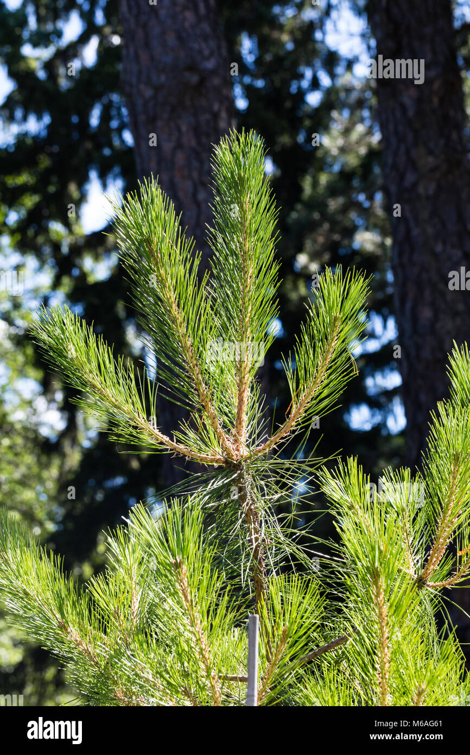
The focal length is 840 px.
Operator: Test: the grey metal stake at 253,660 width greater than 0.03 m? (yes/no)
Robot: No
